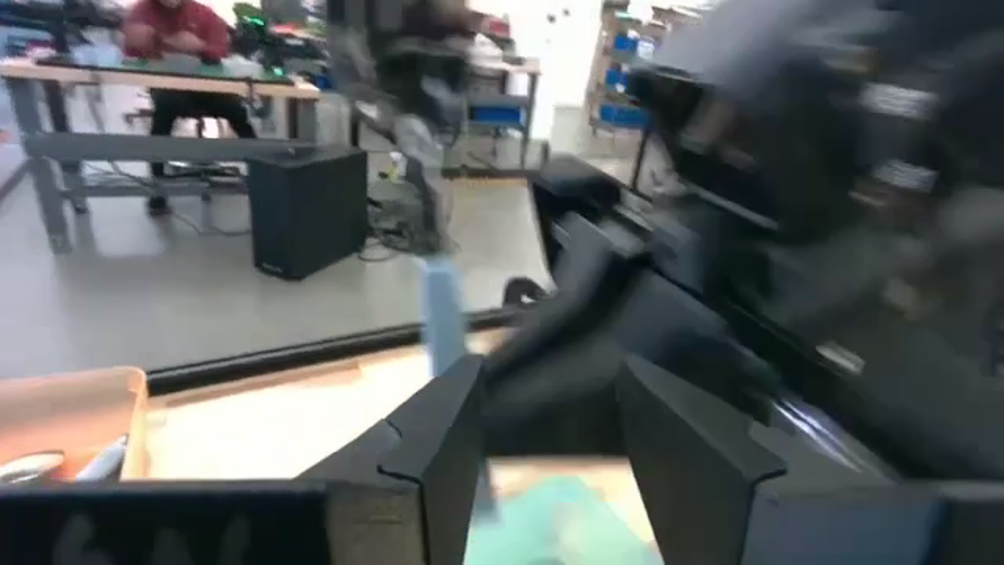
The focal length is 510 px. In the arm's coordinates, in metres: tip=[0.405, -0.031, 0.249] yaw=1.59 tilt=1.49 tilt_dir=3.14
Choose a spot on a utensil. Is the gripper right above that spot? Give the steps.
Utensil: at (440, 314)
Going straight down, the gripper lands: below the image
Offset right in the image ≈ -0.027 m
Offset up in the image ≈ 0.021 m
Image right, in the arm's axes = (cos(yaw), sin(yaw)) = (cos(1.59), sin(1.59)) = (-0.019, 1.000)
Image up, in the arm's axes = (-sin(yaw), cos(yaw)) = (-1.000, -0.019)
Move = offset right * image right + offset up * image up = -0.027 * (-0.019, 1.000) + 0.021 * (-1.000, -0.019) = (-0.020, -0.027) m
Target = tip + move = (0.405, -0.031) + (-0.020, -0.027) = (0.385, -0.058) m
Length of the move = sqrt((-0.020)^2 + (-0.027)^2) = 0.034 m
Lined up (within 0.02 m)? 0.034 >= 0.02, so no
